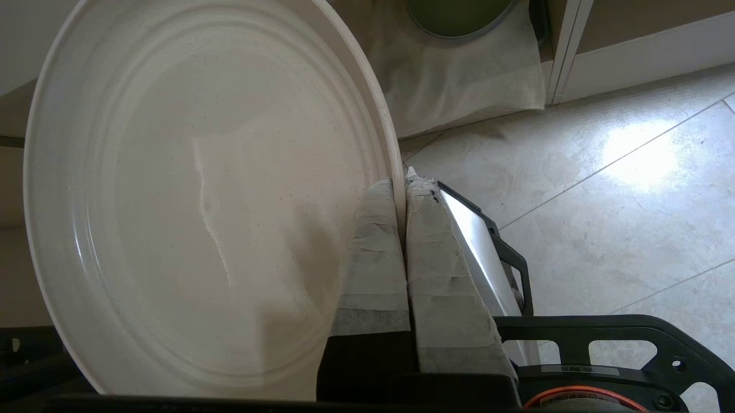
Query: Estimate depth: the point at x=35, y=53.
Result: 362 mm.
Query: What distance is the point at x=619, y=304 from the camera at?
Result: 960 mm.
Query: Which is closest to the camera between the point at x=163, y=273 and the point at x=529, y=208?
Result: The point at x=163, y=273.
